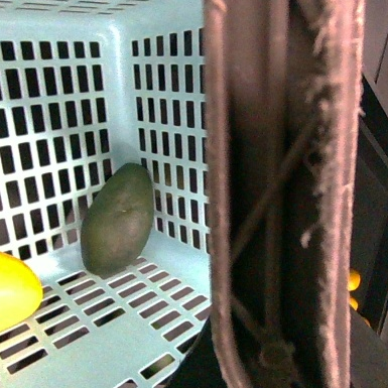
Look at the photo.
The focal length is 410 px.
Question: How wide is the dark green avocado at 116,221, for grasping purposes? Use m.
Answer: 0.054 m

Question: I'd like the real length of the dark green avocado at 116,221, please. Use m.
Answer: 0.096 m

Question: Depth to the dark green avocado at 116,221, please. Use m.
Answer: 0.320 m

